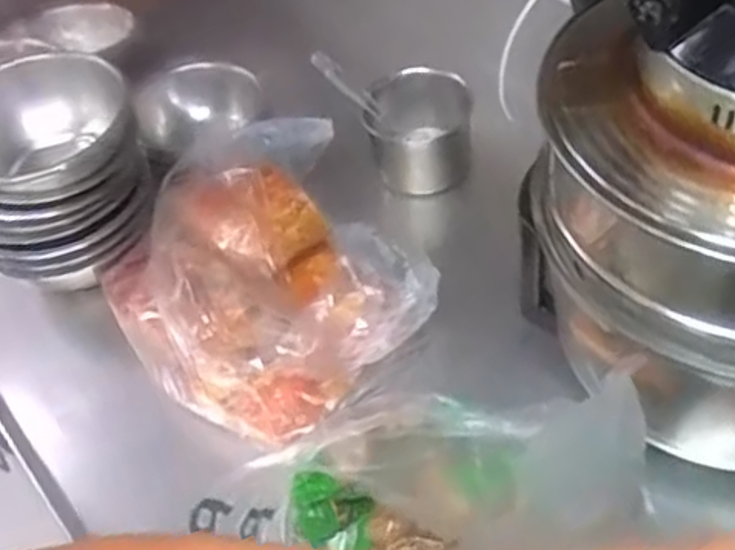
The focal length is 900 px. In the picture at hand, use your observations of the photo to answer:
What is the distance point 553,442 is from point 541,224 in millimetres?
157

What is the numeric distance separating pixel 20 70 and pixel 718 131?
631 mm

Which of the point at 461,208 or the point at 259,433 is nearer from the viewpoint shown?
the point at 259,433

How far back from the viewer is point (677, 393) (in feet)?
2.232

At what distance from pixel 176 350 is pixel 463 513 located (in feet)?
1.000

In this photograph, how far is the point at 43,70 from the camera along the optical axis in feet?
2.685

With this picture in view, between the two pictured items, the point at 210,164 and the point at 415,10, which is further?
the point at 415,10

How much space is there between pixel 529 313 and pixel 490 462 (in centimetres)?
23.1

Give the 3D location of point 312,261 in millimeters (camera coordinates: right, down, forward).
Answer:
(-50, -13, 823)

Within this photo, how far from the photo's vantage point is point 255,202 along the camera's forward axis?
2.615 ft

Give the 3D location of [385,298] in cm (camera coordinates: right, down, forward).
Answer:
(1.6, 2.0, 77.7)

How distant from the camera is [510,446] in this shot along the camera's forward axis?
62.4 centimetres

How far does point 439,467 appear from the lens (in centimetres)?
62.1

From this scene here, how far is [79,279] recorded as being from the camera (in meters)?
0.859

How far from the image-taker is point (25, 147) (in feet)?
2.819

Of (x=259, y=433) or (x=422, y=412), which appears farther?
(x=259, y=433)

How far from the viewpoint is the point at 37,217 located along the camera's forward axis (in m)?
0.785

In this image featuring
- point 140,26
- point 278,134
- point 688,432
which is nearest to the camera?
point 688,432

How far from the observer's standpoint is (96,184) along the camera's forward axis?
30.73 inches

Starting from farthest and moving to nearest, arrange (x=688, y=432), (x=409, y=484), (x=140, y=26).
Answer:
1. (x=140, y=26)
2. (x=688, y=432)
3. (x=409, y=484)

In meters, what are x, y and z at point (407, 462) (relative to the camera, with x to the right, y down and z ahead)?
(0.028, 0.129, 0.627)

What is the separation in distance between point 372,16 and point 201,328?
0.662 m

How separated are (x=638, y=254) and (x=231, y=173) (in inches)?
14.57
